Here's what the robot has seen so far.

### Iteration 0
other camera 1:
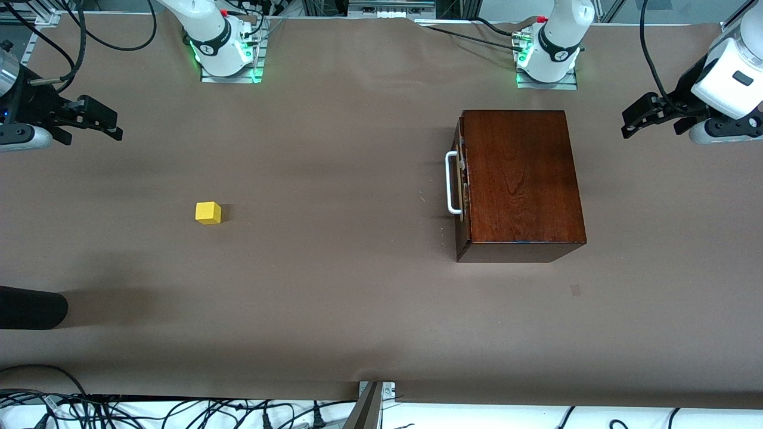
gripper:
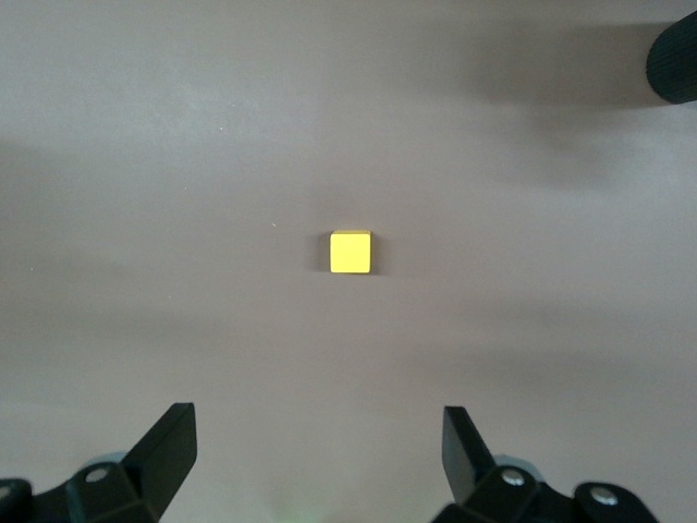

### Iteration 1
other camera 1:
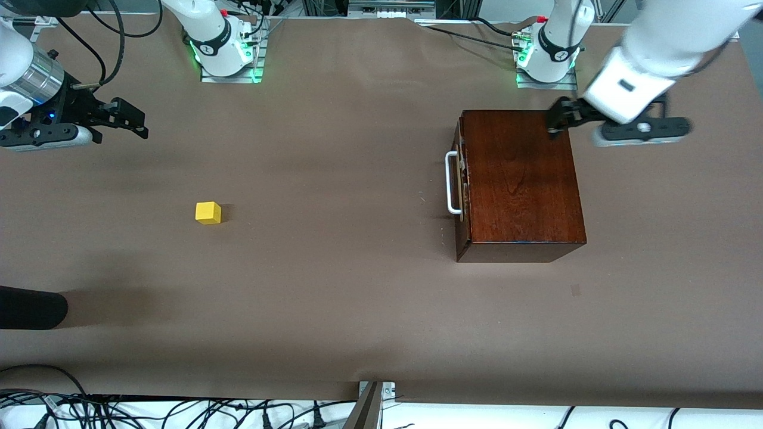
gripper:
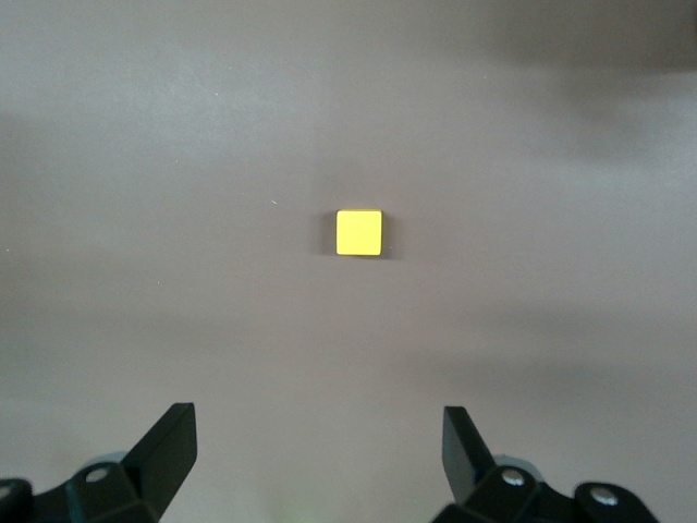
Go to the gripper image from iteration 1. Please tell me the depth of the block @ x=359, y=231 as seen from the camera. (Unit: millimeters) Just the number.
472
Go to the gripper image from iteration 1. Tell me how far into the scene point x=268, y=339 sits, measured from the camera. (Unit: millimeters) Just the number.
556
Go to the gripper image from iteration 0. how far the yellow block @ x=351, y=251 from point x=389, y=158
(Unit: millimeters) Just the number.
135
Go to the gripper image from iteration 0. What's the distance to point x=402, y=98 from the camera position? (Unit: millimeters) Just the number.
542
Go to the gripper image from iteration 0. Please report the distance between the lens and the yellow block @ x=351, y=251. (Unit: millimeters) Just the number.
531
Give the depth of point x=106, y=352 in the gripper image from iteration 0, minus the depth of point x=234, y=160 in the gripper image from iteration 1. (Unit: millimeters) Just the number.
115
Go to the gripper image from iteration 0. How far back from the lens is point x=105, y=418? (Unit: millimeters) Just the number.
654
